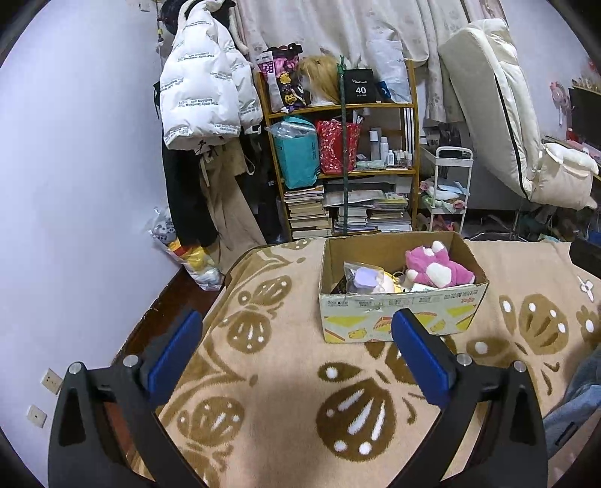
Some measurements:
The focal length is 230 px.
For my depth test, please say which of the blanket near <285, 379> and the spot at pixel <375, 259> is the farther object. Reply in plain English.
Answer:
Of the two, the blanket near <285, 379> and the spot at pixel <375, 259>, the farther is the spot at pixel <375, 259>.
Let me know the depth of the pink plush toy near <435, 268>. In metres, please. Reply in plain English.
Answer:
From the look of it, the pink plush toy near <435, 268> is 0.301m from the camera.
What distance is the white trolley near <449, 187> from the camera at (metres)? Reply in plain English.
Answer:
Relative to the camera, the white trolley near <449, 187> sits at a depth of 0.903m.
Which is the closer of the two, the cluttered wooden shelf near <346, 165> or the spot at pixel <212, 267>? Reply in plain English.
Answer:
The cluttered wooden shelf near <346, 165> and the spot at pixel <212, 267> differ in depth, and the closer of them is the cluttered wooden shelf near <346, 165>.
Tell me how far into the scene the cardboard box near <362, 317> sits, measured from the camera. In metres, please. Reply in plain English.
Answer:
The cardboard box near <362, 317> is at a depth of 0.289m.
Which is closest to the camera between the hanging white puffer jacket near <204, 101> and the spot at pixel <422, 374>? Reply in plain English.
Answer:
When the hanging white puffer jacket near <204, 101> and the spot at pixel <422, 374> are compared by distance to the camera, the closer is the spot at pixel <422, 374>.
